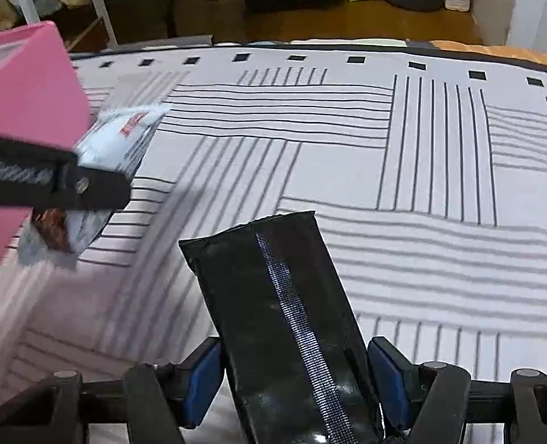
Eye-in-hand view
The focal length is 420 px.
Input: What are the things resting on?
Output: A striped white cloth
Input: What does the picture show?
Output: A black packet lies near a robot gripper on a striped cloth, with a shiny blurred packet and something pink at the left.
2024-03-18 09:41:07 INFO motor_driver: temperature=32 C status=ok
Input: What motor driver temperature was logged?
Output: 32 C
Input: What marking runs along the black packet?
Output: A pale, speckled lengthwise stripe
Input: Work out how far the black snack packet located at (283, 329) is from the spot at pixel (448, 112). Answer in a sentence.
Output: The Euclidean distance from the black snack packet located at (283, 329) to the spot at pixel (448, 112) measures 23.5 cm.
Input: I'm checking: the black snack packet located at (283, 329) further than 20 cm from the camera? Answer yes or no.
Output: No.
